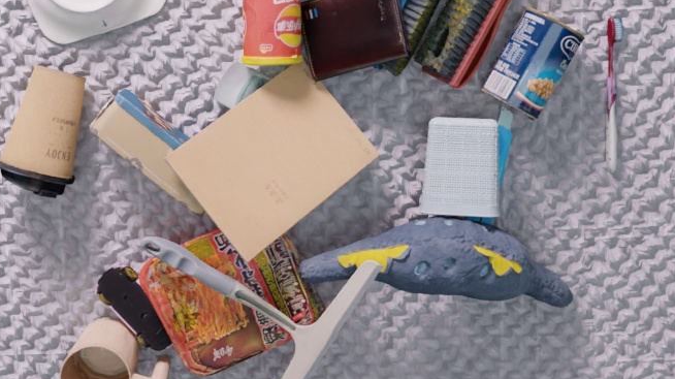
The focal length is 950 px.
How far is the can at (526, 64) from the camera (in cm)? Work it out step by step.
Opposite edges: (556, 20), (508, 105)
Actual size ≈ 11.3 cm
Size in the image = √((556 − 508)² + (105 − 20)²) = 98 px
Depth = focal length × actual size / size in the image = 950 × 11.3 / 98 = 109.5 cm
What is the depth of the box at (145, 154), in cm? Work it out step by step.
Opposite edges: (91, 121), (203, 211)
Actual size ≈ 16.8 cm
Size in the image = √((203 − 91)² + (211 − 121)²) = 144 px
Depth = focal length × actual size / size in the image = 950 × 16.8 / 144 = 110.8 cm
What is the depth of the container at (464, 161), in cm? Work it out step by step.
Opposite edges: (459, 117), (459, 217)
Actual size ≈ 11.6 cm
Size in the image = 217 − 117 = 100 px
Depth = focal length × actual size / size in the image = 950 × 11.6 / 100 = 110.2 cm
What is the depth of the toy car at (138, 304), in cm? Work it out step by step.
Opposite edges: (112, 267), (155, 351)
Actual size ≈ 11.6 cm
Size in the image = √((155 − 112)² + (351 − 267)²) = 94 px
Depth = focal length × actual size / size in the image = 950 × 11.6 / 94 = 117.2 cm
